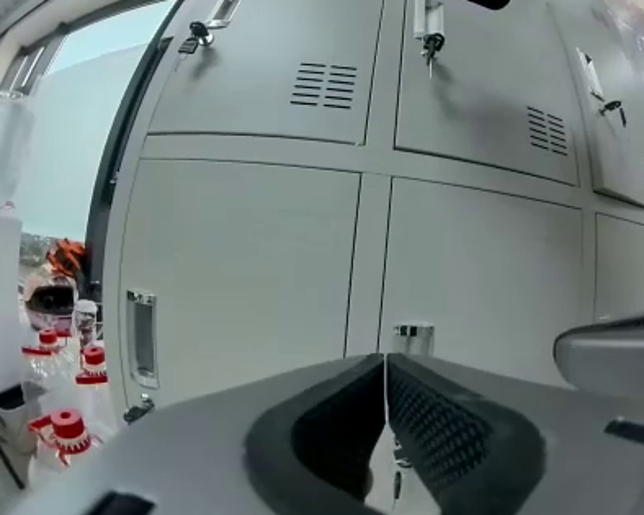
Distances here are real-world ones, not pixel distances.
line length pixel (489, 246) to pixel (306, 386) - 22.7 cm.
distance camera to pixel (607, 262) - 19.1 cm.
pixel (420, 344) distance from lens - 22.1 cm.
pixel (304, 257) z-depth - 23.4 cm.
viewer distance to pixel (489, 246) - 21.4 cm.
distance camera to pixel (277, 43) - 24.2 cm.
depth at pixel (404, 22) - 22.6 cm.
